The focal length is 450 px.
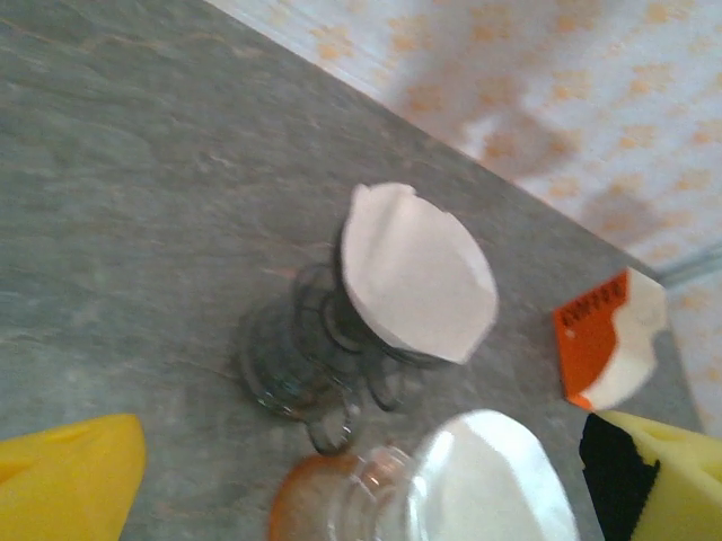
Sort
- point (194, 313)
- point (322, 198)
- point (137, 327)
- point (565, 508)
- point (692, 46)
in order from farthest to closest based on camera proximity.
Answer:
point (692, 46) > point (322, 198) > point (194, 313) > point (137, 327) > point (565, 508)

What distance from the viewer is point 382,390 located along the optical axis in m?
0.241

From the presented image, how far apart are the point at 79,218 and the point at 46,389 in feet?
0.429

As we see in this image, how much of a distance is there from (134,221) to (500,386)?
41.0 centimetres

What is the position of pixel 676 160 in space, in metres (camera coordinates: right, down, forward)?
(0.478, -0.165, 0.654)

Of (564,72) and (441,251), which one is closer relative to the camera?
(441,251)

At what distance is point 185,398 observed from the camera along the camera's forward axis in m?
0.325

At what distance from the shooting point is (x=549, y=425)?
51.8 cm

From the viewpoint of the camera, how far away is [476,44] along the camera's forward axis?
0.537 meters

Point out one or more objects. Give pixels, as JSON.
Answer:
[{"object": "clear dripper", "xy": [296, 358]}]

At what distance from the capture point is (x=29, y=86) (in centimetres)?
36.2

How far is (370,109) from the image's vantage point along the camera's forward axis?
0.596m

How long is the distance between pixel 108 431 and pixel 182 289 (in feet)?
0.955

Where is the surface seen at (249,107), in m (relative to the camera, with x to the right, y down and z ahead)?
(-0.115, -0.179, 0.482)

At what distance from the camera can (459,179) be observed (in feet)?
2.087

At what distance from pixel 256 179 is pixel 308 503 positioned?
0.977 ft

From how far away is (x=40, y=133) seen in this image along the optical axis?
35.1 cm

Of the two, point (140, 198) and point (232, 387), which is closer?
point (232, 387)
